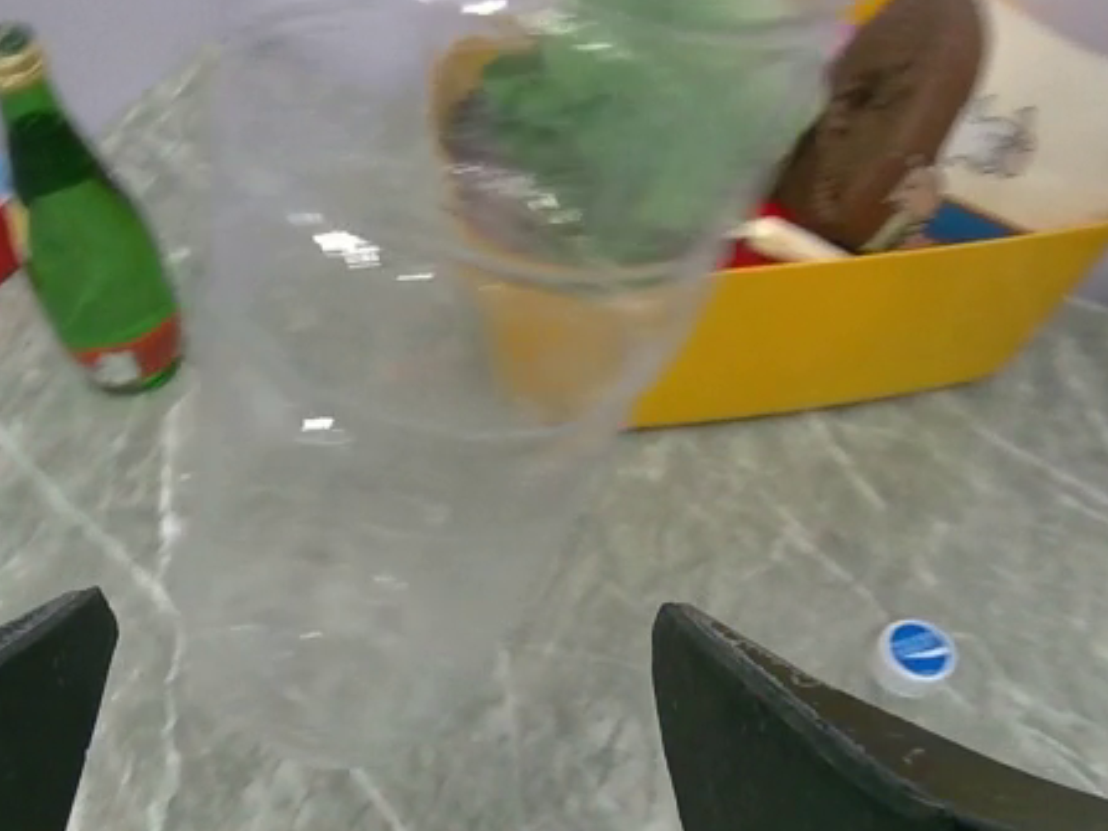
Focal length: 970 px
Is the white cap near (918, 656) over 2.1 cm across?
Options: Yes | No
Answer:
Yes
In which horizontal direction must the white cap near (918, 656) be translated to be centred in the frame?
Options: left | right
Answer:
left
